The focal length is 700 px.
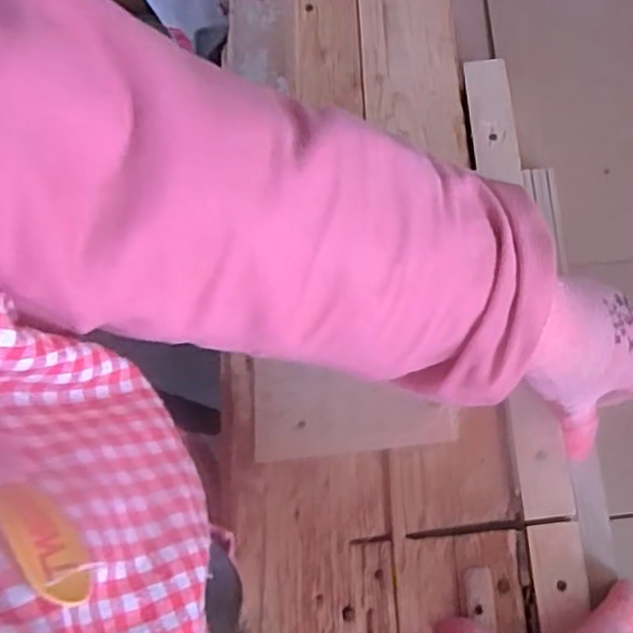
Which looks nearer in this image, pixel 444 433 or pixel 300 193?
pixel 300 193

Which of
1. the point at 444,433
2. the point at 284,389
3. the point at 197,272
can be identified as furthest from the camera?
the point at 284,389

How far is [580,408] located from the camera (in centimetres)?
39.1

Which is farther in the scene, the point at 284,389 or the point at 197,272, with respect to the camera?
the point at 284,389

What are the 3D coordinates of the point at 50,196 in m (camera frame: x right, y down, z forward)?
(-0.074, -0.035, 0.228)

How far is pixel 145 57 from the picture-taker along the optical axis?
0.245 m

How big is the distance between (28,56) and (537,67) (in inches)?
16.57

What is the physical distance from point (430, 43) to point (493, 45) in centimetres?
5.0

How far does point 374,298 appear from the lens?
0.292 meters

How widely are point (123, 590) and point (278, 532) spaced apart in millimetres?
233

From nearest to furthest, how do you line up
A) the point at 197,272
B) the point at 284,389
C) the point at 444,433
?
the point at 197,272 < the point at 444,433 < the point at 284,389

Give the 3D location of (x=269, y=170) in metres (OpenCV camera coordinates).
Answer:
(-0.014, -0.051, 0.256)

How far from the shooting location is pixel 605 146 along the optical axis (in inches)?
20.06

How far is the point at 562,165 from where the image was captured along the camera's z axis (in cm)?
50.7

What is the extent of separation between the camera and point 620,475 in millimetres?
429

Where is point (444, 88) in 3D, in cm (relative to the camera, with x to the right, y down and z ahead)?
(9.9, -17.2, 52.3)

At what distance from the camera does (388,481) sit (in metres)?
0.432

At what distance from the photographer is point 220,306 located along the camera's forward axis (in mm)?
277

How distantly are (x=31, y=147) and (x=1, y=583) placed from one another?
0.382 feet

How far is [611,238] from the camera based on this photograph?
1.591ft

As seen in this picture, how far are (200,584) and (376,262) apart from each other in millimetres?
133

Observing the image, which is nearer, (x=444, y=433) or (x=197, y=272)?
(x=197, y=272)

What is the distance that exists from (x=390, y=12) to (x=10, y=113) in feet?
1.333
